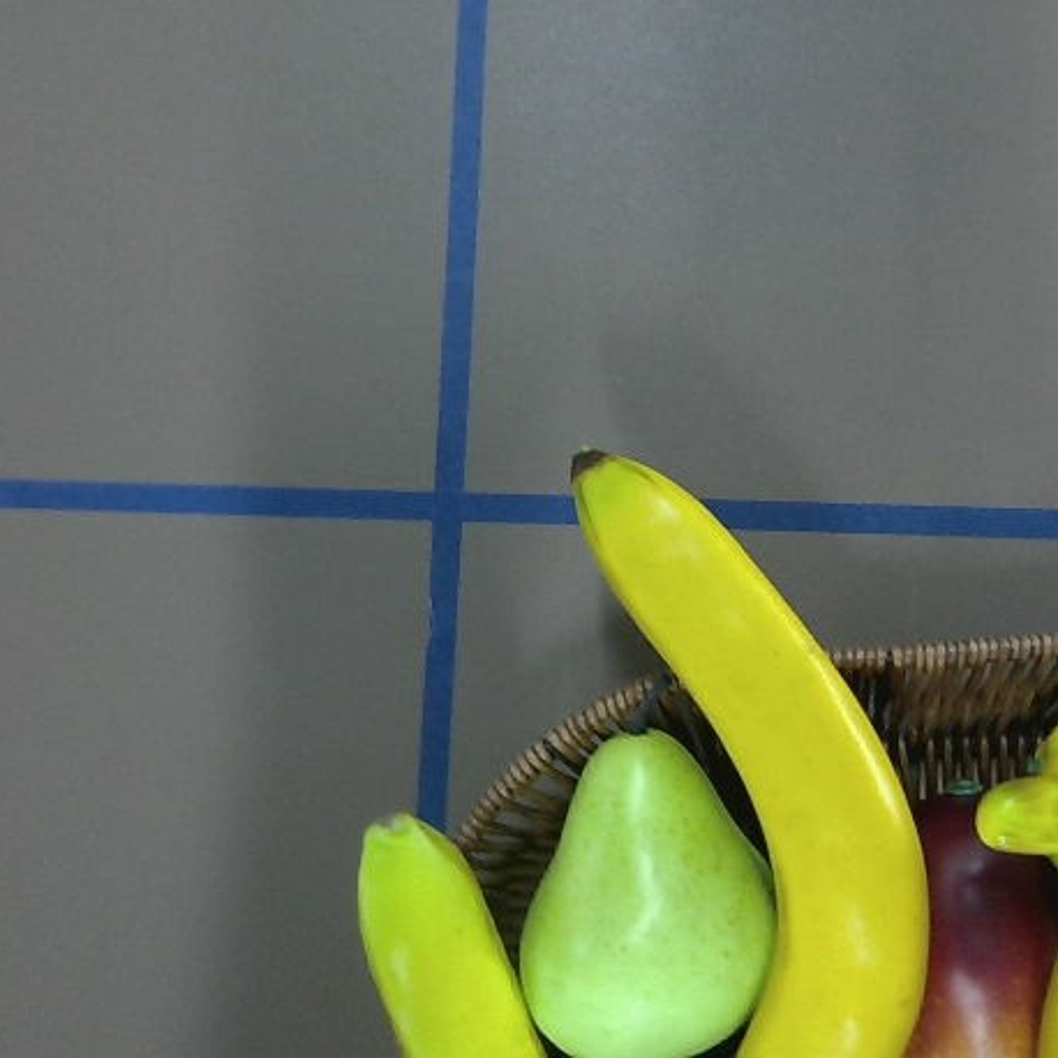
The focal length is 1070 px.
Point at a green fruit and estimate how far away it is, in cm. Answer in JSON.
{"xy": [650, 920], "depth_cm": 28.3}
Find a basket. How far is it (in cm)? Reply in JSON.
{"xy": [959, 710], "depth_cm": 33.0}
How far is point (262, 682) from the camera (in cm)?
36.2
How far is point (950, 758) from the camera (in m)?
0.341
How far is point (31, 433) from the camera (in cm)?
36.8
